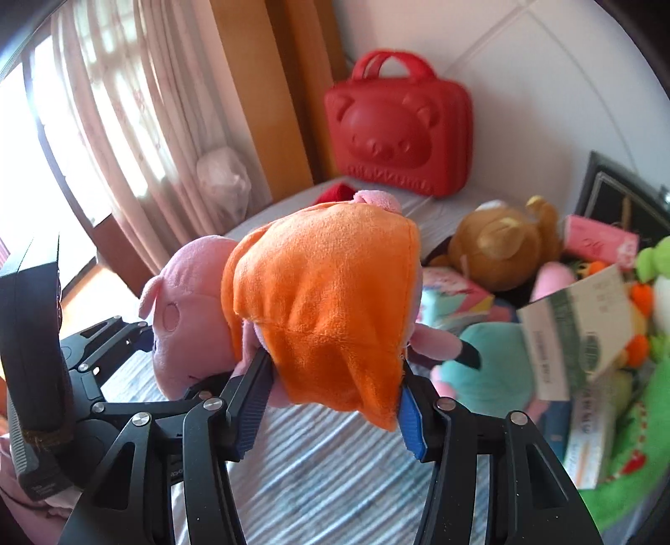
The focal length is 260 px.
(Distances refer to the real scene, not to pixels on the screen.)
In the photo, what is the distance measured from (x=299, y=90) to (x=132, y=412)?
697mm

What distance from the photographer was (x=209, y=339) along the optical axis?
0.373 ft

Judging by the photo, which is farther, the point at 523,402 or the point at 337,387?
the point at 523,402

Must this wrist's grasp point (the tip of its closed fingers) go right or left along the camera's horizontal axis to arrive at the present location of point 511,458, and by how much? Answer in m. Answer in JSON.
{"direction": "right", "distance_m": 0.050}

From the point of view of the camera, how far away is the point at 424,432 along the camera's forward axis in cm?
6.6

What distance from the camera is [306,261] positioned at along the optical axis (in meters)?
0.091

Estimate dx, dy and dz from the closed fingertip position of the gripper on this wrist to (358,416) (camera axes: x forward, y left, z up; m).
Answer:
(0.097, -0.026, -0.089)

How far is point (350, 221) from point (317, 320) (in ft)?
0.124

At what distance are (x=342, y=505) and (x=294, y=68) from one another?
79.2 centimetres

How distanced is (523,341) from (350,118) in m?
0.467

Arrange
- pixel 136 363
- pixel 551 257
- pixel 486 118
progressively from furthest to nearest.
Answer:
pixel 486 118
pixel 136 363
pixel 551 257

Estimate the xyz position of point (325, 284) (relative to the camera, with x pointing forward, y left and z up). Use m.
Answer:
(0.087, 0.002, 0.000)

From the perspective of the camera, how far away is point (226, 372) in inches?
4.59

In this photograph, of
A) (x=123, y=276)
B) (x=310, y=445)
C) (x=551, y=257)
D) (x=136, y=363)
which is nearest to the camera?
(x=310, y=445)

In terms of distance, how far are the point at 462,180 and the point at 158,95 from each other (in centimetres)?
112.4

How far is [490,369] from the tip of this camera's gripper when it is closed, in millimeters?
123

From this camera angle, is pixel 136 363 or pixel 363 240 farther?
pixel 136 363

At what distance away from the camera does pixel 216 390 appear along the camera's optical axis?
0.336ft

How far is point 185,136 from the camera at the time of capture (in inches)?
33.53

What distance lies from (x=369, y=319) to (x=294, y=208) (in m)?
0.475

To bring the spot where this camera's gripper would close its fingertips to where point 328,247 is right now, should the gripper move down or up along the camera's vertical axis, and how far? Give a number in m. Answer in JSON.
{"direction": "up", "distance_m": 0.050}

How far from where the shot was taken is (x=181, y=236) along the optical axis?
1.076 meters

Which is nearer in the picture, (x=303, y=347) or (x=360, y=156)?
(x=303, y=347)

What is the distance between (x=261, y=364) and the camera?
0.095 metres

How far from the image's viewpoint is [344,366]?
3.61 inches

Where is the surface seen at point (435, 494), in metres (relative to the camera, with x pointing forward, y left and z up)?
(0.043, -0.025, -0.050)

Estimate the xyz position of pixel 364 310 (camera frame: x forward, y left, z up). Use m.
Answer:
(0.085, -0.011, -0.008)
